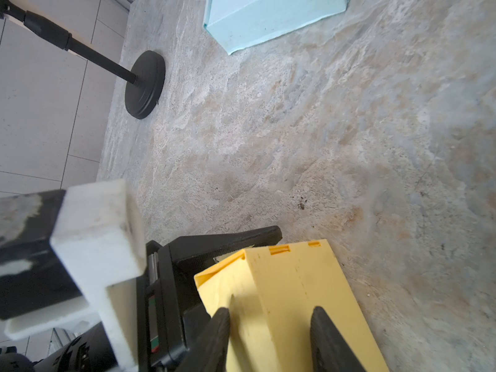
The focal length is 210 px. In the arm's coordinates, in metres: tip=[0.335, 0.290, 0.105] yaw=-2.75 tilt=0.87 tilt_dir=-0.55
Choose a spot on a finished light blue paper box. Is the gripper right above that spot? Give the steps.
Finished light blue paper box: at (241, 24)
Where the gripper would land: (264, 320)
Offset right in the image ≈ -0.066 m
Offset up in the image ≈ 0.250 m
Image right, in the arm's axes = (cos(yaw), sin(yaw)) = (cos(-2.75), sin(-2.75)) = (-0.924, -0.382)
Image up, in the arm's axes = (-sin(yaw), cos(yaw)) = (0.382, -0.924)
Move = offset right · image right + offset up · image up = -0.066 · (-0.924, -0.382) + 0.250 · (0.382, -0.924) = (0.156, -0.206) m
New position = tip + move = (0.335, 0.290) + (0.156, -0.206) = (0.491, 0.084) m
Distance to move = √(0.156² + (-0.206)²) = 0.258 m
Lined up (within 0.02 m)? 0.258 ≥ 0.02, so no
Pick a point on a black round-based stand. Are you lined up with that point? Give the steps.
Black round-based stand: at (142, 93)
Where the gripper would land: (264, 320)
Offset right in the image ≈ -0.301 m
Offset up in the image ≈ 0.276 m
Image right, in the arm's axes = (cos(yaw), sin(yaw)) = (cos(-2.75), sin(-2.75)) = (-0.924, -0.382)
Image up, in the arm's axes = (-sin(yaw), cos(yaw)) = (0.382, -0.924)
Move = offset right · image right + offset up · image up = -0.301 · (-0.924, -0.382) + 0.276 · (0.382, -0.924) = (0.384, -0.140) m
New position = tip + move = (0.335, 0.290) + (0.384, -0.140) = (0.719, 0.150) m
Distance to move = √(0.384² + (-0.140)²) = 0.409 m
Lined up (within 0.02 m)? 0.409 ≥ 0.02, so no
